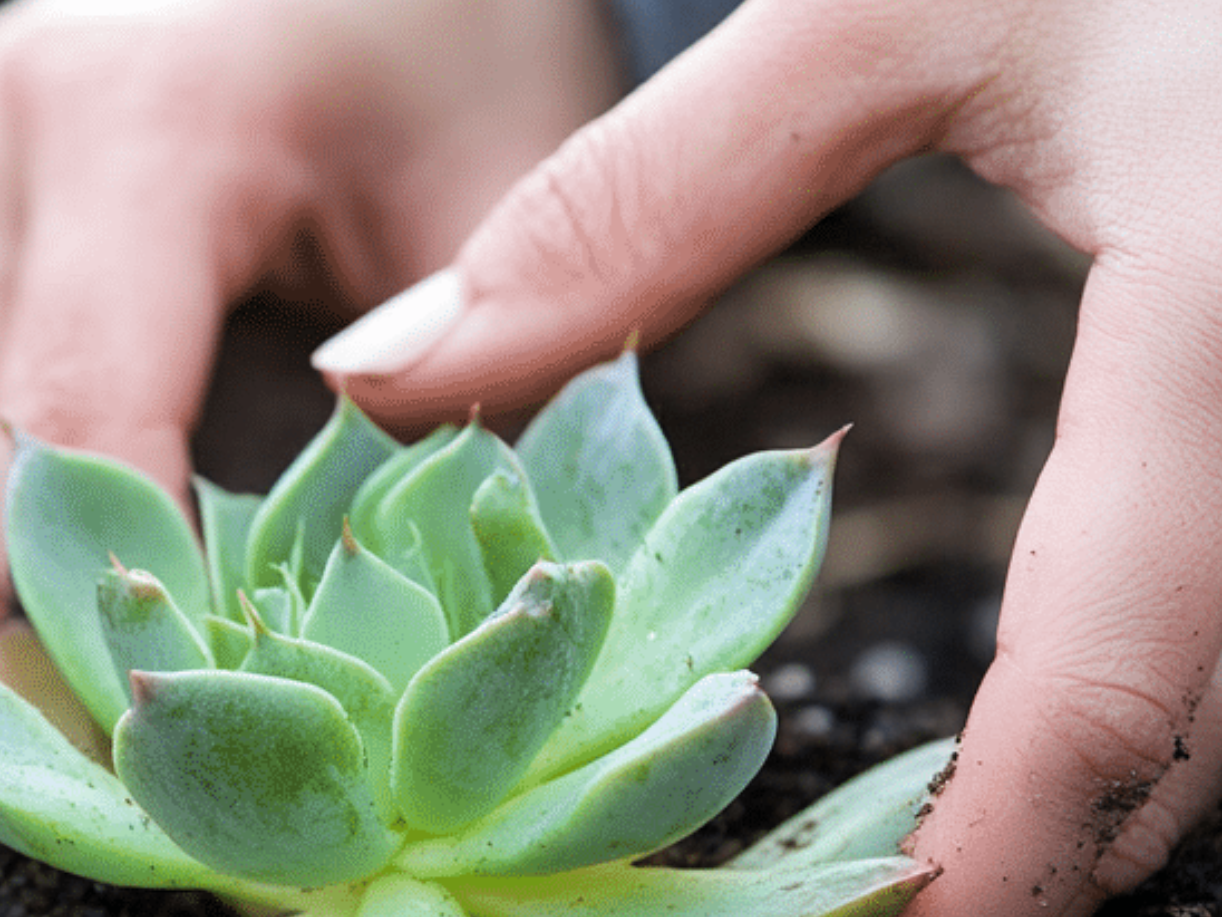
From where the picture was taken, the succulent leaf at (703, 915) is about 27.9 cm away.
